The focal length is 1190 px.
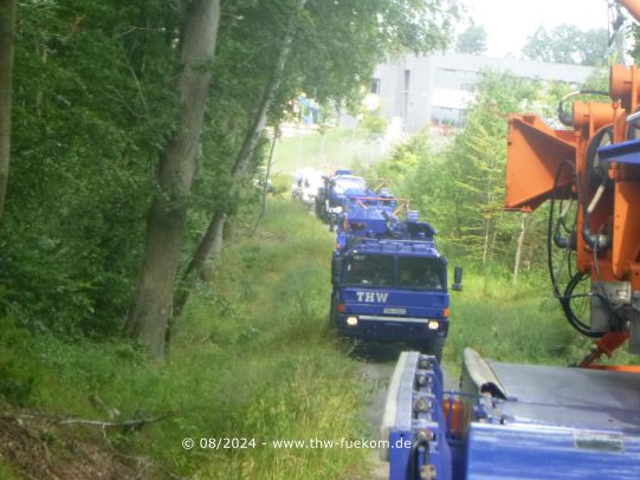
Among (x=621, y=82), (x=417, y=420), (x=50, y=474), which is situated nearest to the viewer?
(x=417, y=420)

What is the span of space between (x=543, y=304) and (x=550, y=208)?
17323 millimetres

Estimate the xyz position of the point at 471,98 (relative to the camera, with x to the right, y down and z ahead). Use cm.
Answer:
(596, -557, 4680)

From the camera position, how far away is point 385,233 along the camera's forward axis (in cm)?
2541

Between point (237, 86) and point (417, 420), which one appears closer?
point (417, 420)

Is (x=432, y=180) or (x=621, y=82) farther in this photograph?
(x=432, y=180)

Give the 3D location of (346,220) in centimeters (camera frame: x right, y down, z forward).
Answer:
(59, -45, 2716)

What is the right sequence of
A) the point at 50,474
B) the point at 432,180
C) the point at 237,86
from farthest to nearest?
the point at 432,180
the point at 237,86
the point at 50,474

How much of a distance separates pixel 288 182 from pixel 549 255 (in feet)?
212

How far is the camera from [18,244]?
1563cm

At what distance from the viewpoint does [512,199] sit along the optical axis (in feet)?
30.0

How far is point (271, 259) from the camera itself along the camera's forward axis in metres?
40.5

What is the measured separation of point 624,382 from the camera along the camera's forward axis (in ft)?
25.1

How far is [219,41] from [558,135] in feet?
42.8

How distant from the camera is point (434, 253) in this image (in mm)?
23004

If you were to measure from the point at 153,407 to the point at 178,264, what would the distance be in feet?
22.8

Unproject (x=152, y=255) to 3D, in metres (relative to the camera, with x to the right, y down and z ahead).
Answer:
(-2.70, 0.26, 18.95)

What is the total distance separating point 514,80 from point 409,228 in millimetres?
18647

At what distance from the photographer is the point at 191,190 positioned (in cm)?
1905

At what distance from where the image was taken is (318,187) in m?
60.6

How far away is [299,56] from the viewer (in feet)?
84.0

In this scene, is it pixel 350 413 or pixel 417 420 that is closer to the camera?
pixel 417 420

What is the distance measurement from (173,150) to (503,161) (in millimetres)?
19187
